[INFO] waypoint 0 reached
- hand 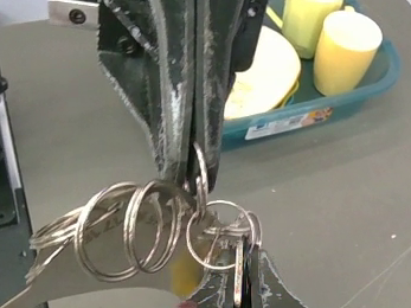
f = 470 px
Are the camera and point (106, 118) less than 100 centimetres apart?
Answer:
Yep.
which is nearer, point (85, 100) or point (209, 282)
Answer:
Point (209, 282).
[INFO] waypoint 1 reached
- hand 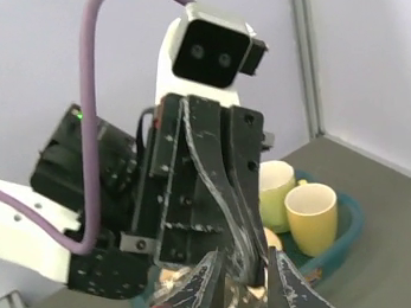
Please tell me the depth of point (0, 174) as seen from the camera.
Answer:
79.4 centimetres.
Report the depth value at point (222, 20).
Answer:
28.5 centimetres.
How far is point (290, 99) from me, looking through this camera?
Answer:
105.6 centimetres.
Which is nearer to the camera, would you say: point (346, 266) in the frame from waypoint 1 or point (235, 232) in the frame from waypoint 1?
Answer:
Point (235, 232) in the frame from waypoint 1.
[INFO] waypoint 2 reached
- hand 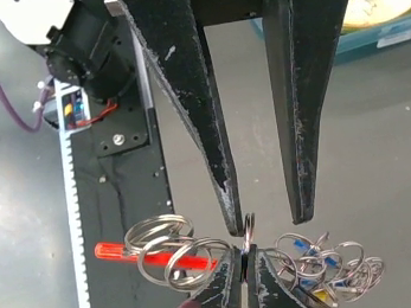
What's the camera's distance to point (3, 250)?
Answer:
58.9 centimetres.
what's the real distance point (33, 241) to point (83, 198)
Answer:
8.0 centimetres.
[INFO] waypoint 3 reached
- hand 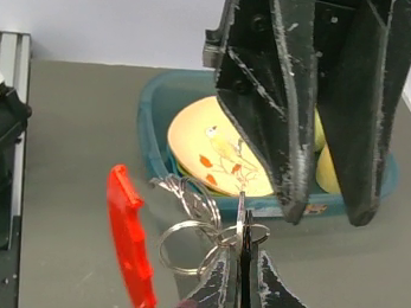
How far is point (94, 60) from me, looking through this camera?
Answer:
87.6 centimetres.
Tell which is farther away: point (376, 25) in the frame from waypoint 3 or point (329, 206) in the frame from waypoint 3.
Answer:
Point (329, 206) in the frame from waypoint 3.
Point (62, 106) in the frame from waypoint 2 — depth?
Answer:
63.8 centimetres.
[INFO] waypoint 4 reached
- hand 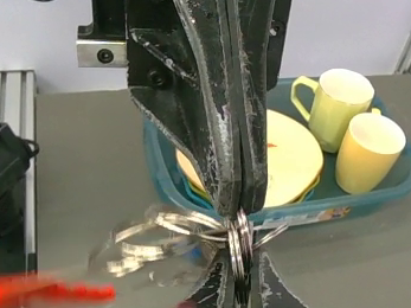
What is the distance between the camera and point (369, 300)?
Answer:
55.5 centimetres.
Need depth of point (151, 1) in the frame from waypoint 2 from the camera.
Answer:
11.4 centimetres.
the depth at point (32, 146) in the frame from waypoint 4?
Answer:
69.2 centimetres.
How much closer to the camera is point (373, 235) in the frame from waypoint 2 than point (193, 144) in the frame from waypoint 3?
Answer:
21.2 centimetres.
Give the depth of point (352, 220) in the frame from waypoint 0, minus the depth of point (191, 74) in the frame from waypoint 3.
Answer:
-16.4 centimetres.
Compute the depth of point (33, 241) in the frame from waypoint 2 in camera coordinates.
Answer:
58.0 centimetres.
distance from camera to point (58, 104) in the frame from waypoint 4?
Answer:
76.8 centimetres.
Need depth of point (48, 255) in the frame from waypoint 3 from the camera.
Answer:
56.3 centimetres.
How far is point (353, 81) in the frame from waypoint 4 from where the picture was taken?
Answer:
68.6 centimetres.
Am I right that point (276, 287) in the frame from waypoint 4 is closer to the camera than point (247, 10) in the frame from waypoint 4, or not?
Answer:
Yep.
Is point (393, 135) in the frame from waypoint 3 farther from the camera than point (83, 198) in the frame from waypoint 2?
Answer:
Yep.
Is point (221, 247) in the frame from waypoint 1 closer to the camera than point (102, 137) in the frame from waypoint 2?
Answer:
Yep.
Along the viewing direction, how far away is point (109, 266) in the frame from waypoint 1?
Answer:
36.3 centimetres.
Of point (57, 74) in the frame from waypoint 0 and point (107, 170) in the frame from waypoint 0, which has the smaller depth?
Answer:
Point (107, 170) in the frame from waypoint 0.
